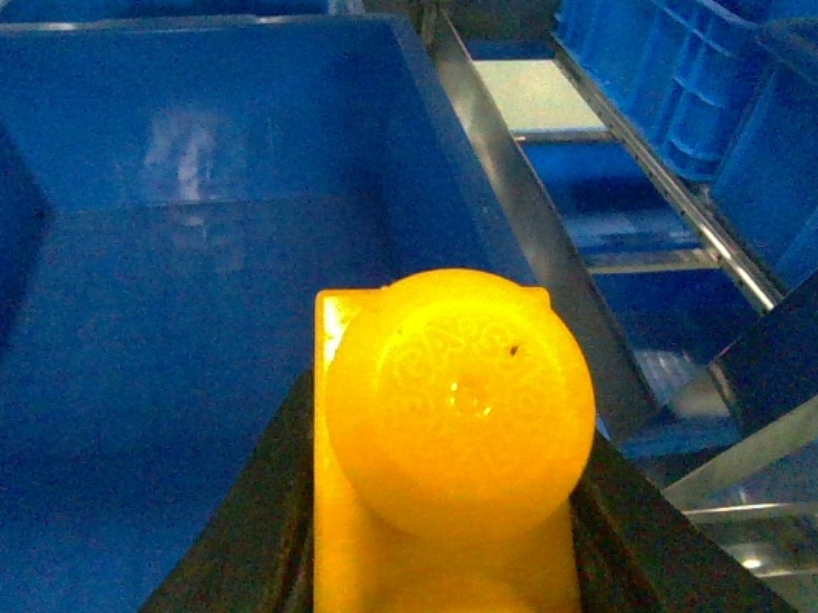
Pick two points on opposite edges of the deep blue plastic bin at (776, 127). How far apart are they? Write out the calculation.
Actual size ≈ 20.1 cm
Edges: (776, 25), (776, 272)
Size in the image = 272 - 25 = 247 px
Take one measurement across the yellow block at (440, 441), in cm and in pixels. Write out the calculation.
Actual size ≈ 3.2 cm
Edges: (315, 441), (591, 441)
Size in the image = 591 - 315 = 276 px
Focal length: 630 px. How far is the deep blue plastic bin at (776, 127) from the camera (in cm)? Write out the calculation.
Distance = focal length × actual size / size in the image = 630 × 20.1 / 247 = 51.3 cm
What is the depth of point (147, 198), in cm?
56.2
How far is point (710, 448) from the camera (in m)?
0.291
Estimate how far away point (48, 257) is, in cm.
52.2
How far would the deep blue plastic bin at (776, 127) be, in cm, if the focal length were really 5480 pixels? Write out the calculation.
Distance = focal length × actual size / size in the image = 5480 × 20.1 / 247 = 445.9 cm
